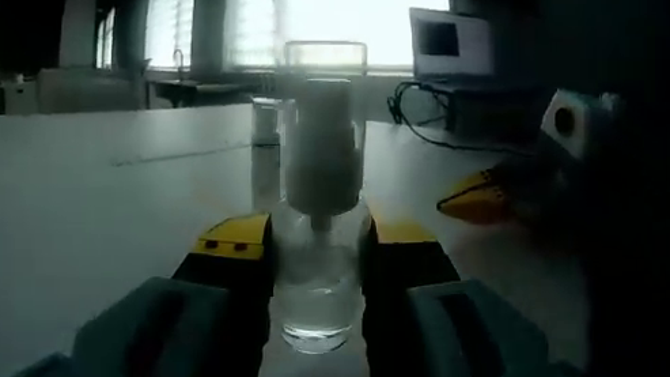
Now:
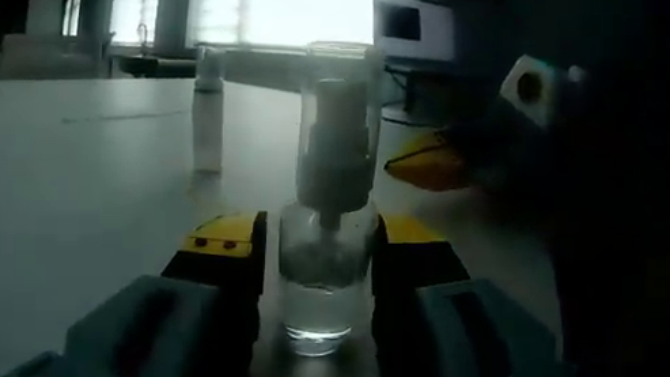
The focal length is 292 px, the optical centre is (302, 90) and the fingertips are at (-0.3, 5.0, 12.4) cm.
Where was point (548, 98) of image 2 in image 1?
[582, 131]
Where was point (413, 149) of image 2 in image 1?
[463, 187]
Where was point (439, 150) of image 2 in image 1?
[486, 187]
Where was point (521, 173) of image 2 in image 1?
[562, 209]
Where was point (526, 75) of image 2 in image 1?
[562, 109]
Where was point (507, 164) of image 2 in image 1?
[546, 197]
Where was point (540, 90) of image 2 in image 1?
[574, 124]
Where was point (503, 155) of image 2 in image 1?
[543, 189]
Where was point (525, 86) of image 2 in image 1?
[561, 119]
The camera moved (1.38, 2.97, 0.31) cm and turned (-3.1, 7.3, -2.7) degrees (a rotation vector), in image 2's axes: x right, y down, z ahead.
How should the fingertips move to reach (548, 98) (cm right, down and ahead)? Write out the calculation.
In image 1: (582, 131)
Lens distortion: too large to triangulate
Depth: about 16.7 cm
Right of the camera: about 19.2 cm
Down from the camera: about 0.6 cm
Offset = (right, down, depth) - fingertips = (19.2, 0.6, 16.7) - (-0.3, 5.0, 12.4) = (19.5, -4.4, 4.3) cm
Would closing now pinch that exact spot? no
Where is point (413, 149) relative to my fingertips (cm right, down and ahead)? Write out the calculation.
In image 1: (463, 187)
Lens distortion: too large to triangulate
Depth: about 20.9 cm
Right of the camera: about 8.5 cm
Down from the camera: about 4.5 cm
Offset = (right, down, depth) - fingertips = (8.5, 4.5, 20.9) - (-0.3, 5.0, 12.4) = (8.8, -0.5, 8.5) cm
Would closing now pinch that exact spot? no
